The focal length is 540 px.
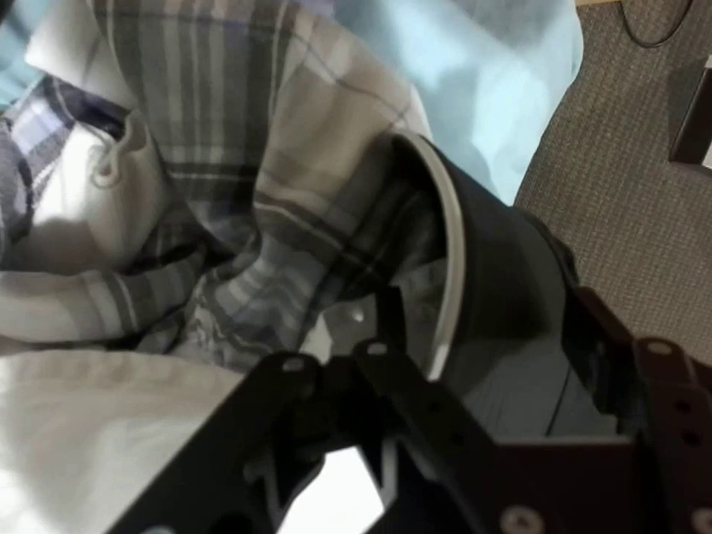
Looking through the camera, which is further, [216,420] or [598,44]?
[598,44]

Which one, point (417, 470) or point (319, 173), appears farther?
point (319, 173)

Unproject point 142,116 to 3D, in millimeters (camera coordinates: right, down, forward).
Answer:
(-72, -51, 190)

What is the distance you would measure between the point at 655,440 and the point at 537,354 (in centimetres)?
7.7

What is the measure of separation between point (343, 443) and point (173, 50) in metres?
0.133

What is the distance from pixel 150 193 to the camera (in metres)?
0.208

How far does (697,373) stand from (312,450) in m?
0.088

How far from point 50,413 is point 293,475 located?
0.086m

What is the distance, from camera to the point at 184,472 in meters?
0.089

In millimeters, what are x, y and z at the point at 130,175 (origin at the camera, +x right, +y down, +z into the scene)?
(-82, -33, 204)

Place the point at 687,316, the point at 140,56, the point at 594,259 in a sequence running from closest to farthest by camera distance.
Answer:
the point at 140,56
the point at 594,259
the point at 687,316

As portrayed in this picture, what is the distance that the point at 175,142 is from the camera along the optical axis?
0.629 feet

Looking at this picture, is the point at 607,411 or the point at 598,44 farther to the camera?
the point at 598,44

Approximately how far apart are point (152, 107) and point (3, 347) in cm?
11.2

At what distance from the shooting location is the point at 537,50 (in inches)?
12.73

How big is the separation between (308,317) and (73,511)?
0.084 meters

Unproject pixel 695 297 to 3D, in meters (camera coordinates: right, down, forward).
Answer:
(1.053, 0.096, 1.627)

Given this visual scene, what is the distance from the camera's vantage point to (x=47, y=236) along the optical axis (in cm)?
21.0

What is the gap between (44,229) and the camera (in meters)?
0.210

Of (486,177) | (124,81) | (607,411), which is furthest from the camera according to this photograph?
(486,177)

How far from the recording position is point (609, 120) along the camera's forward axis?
131.8 centimetres

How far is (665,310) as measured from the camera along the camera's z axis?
1596mm

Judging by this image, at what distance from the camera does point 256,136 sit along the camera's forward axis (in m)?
0.192
